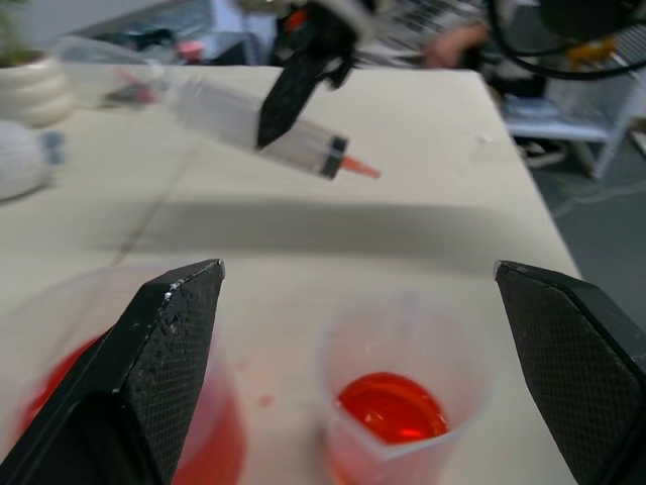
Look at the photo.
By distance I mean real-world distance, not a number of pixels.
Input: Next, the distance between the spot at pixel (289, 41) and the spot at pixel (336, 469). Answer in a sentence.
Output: The distance is about 9.8 inches.
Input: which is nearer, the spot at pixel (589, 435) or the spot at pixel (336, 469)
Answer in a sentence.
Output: The spot at pixel (589, 435) is the nearer one.
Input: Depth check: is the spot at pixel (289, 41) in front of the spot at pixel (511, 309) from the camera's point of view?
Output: no
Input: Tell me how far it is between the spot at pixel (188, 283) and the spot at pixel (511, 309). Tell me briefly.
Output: approx 2.8 inches
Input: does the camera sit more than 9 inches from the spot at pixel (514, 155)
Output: yes
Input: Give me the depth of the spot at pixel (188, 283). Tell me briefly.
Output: Close to 3.1 inches.
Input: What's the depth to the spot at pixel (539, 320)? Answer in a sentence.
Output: The depth is 3.2 inches.
